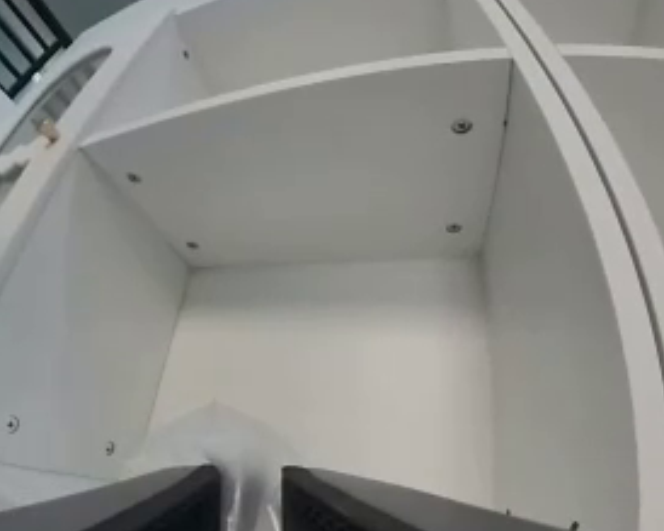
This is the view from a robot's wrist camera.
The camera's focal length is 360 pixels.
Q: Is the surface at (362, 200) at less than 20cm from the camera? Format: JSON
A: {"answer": false}
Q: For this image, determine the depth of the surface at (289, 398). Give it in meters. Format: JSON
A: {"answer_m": 0.382}
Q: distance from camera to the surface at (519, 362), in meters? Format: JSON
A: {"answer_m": 0.269}
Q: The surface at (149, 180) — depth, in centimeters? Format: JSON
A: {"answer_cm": 34.8}
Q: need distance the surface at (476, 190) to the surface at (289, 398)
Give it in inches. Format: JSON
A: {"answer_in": 11.1}
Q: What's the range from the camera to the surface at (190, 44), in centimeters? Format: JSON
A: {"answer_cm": 50.6}
